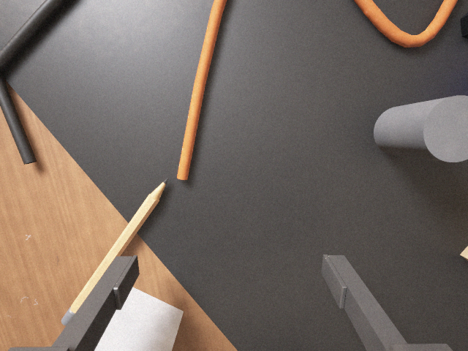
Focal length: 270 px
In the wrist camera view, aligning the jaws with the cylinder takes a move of 82 mm to the right and 71 mm up.
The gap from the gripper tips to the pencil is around 70 mm.
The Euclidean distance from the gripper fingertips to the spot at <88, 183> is 98 mm.
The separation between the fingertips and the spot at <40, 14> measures 165 mm.
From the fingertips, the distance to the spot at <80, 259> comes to 99 mm.
